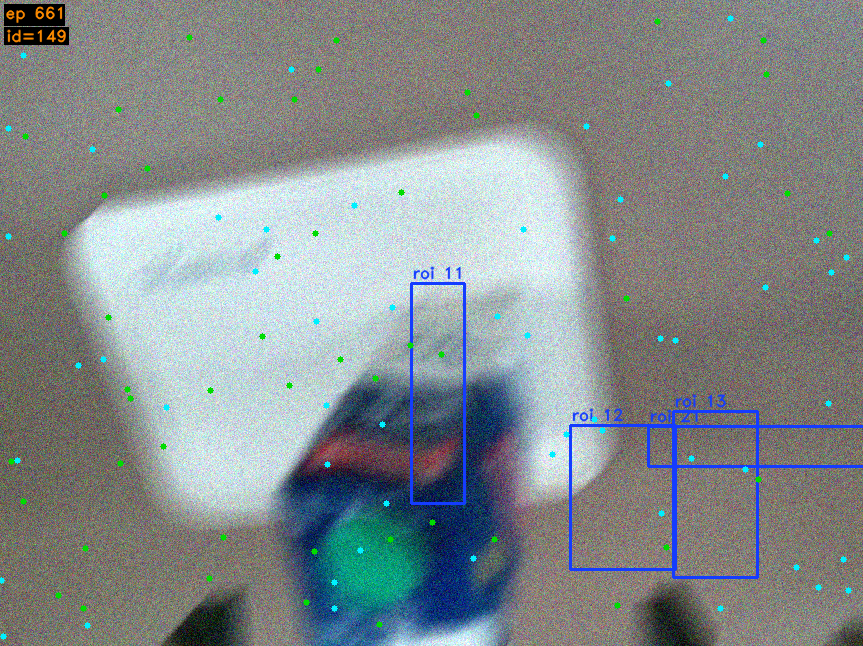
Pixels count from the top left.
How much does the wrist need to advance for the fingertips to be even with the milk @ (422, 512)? 5.9 cm
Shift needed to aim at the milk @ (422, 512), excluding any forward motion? left 1.0 cm / up 0.2 cm
